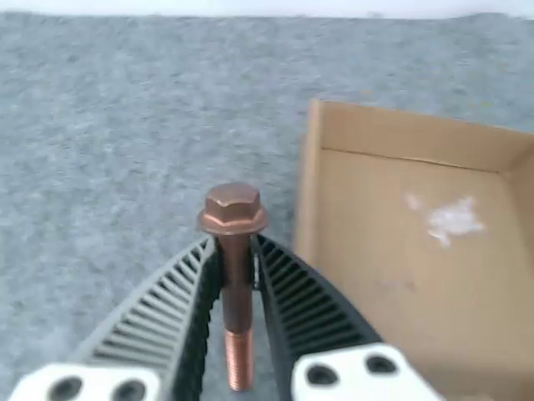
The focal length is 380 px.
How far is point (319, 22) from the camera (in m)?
0.336
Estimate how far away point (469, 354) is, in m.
0.190
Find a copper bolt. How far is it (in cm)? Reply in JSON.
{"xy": [234, 215], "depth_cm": 10.1}
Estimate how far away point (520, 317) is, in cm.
20.5
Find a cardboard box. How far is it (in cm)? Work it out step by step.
Position in the image: (415, 208)
Edge pixels: (414, 114), (414, 365)
Apparent size = 365 - 114 = 251 px
Physical size ~ 13.9 cm
Distance from the camera = focal length * physical size / apparent size = 380 * 13.9 / 251 = 21.0 cm
